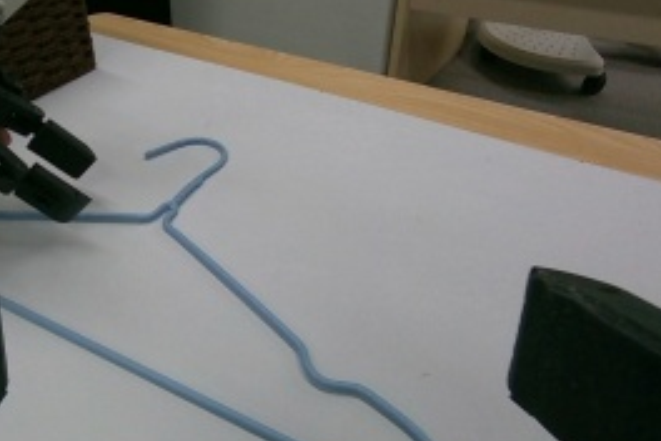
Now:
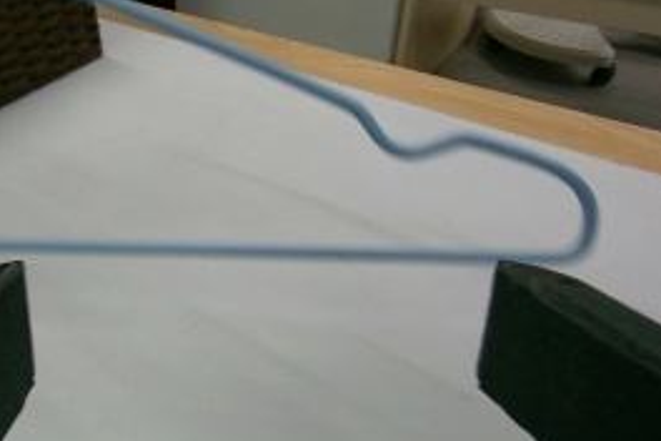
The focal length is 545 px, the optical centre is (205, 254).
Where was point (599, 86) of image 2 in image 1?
[591, 95]
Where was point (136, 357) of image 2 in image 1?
[121, 344]
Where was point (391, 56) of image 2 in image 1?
[385, 66]
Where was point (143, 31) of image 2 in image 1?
[136, 44]
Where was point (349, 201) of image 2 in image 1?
[326, 200]
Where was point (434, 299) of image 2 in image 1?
[402, 288]
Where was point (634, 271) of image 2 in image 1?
[592, 261]
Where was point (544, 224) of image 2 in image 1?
[510, 218]
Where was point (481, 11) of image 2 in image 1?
[473, 23]
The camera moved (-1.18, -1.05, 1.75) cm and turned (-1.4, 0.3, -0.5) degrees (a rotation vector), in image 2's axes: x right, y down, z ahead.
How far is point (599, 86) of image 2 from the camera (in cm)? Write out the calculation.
Same point in image 1: (591, 95)
Lens distortion: small
Without the rotation = (591, 95) rotated by (1.4, -0.3, 0.5) degrees = (591, 84)
Disparity in x = 591 − 599 = -8 px, too small to triangulate
Estimated depth ≈ 151.5 cm
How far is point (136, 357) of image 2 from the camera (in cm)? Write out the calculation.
Same point in image 1: (121, 344)
Lens distortion: small
Without the rotation = (121, 344) rotated by (1.4, -0.3, 0.5) degrees = (118, 330)
Disparity in y = 330 − 357 = -27 px
Pixels from centre = 330 − 254 = 76 px
Depth = (focal length × move down − pixels from centre × move ahead) / disparity = (545 × (-1.05) − 76 × 1.75) / (-27) = (-572.25 − 133) / (-27) = -705.25 / (-27) = 26.1 cm
